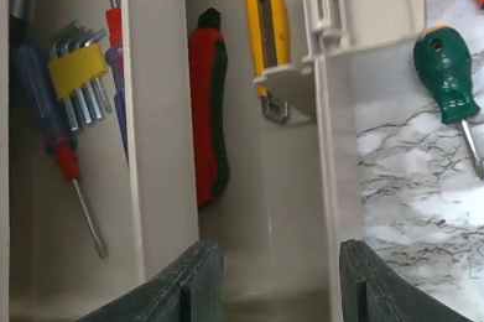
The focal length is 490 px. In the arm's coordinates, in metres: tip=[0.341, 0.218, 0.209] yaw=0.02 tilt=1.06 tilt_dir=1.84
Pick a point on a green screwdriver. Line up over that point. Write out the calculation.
Green screwdriver: pixel (441, 56)
Going straight down, the gripper lands at: (407, 254)
Error right in the picture ≈ 0.033 m
Error up in the picture ≈ 0.117 m
Picture right, in the arm's axes = (cos(yaw), sin(yaw)) = (cos(0.02), sin(0.02)) = (1.000, 0.020)
Picture up, in the arm's axes = (-sin(yaw), cos(yaw)) = (-0.020, 1.000)
Move = error right × picture right + error up × picture up = 0.033 × (1.000, 0.020) + 0.117 × (-0.020, 1.000) = (0.031, 0.118) m
Goal = tip + move = (0.341, 0.218) + (0.031, 0.118) = (0.372, 0.336) m
Length of the move = √(0.031² + 0.118²) = 0.122 m
Lined up already (within 0.02 m)? 0.122 ≥ 0.02, so no
